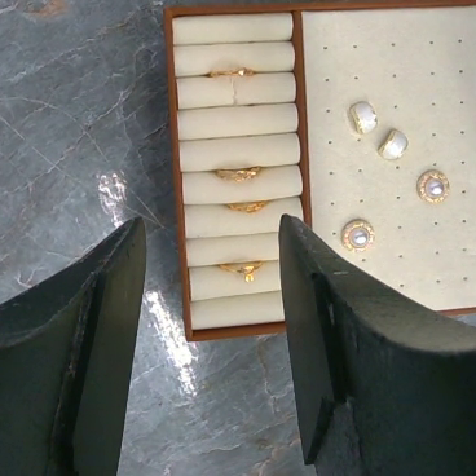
Query: Measure how far the round gold stud seen at (357, 236) is from the gripper's fingertips.
A. 24.4 centimetres
B. 11.9 centimetres
C. 5.8 centimetres
D. 50.1 centimetres
Result: B
